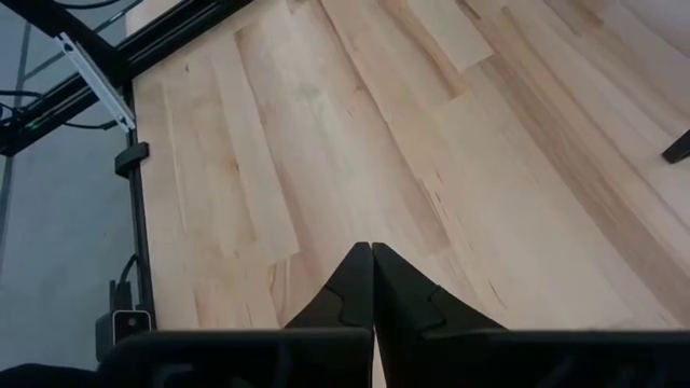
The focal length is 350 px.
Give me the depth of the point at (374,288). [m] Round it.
approx. 0.08m
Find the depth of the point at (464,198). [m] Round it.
approx. 0.33m
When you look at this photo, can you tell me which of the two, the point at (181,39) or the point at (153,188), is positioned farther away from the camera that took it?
the point at (181,39)
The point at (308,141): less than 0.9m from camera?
yes
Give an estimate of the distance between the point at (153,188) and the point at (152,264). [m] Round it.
approx. 0.11m
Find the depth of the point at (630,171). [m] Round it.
approx. 0.29m
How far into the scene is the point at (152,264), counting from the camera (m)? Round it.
approx. 0.43m
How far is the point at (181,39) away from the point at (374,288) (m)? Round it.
approx. 0.61m
